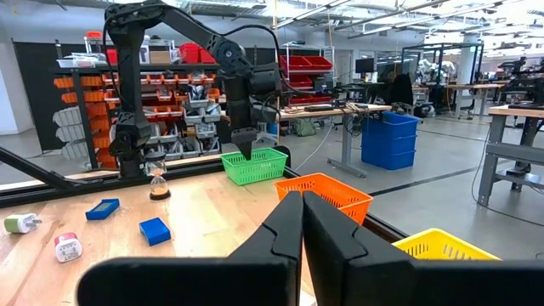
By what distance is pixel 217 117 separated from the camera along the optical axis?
7.175 ft

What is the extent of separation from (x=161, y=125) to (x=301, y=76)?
158.1 centimetres

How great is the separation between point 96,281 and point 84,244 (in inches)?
20.39

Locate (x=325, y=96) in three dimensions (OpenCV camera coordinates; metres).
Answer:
(0.503, -0.619, 2.908)

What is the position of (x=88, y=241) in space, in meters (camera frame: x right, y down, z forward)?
(-0.309, 0.141, 0.457)

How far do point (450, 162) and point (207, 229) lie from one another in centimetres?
329.3

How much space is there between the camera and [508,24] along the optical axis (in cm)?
441.8

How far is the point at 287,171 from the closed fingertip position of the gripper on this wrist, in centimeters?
61.6

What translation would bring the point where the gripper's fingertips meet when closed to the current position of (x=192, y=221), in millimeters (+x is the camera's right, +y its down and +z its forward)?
(-165, 101, 405)

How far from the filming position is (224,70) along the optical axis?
60.0cm

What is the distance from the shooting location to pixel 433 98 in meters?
4.781

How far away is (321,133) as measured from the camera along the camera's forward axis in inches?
168.36

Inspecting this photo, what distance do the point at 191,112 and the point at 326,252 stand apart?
7.441 feet

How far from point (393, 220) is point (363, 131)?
4.207 ft

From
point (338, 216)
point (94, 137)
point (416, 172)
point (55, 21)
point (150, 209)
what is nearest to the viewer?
point (338, 216)

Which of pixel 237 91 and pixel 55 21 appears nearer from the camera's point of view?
pixel 237 91

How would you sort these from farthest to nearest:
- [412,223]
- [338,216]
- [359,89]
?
[359,89] → [412,223] → [338,216]

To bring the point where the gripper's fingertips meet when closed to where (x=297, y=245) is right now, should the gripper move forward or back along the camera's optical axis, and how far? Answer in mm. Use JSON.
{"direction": "back", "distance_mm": 44}

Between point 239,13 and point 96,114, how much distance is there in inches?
121.18

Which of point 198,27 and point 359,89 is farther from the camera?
point 359,89

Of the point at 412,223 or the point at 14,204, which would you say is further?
the point at 412,223

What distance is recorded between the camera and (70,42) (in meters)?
3.794

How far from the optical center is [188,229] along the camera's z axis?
48.7 centimetres

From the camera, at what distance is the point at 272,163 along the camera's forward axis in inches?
27.67

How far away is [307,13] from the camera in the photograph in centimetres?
433.8

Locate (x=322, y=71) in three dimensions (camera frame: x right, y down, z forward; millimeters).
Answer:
(512, -940, 3121)

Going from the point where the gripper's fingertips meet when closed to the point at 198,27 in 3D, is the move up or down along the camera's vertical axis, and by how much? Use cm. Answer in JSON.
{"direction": "up", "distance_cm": 28.9}
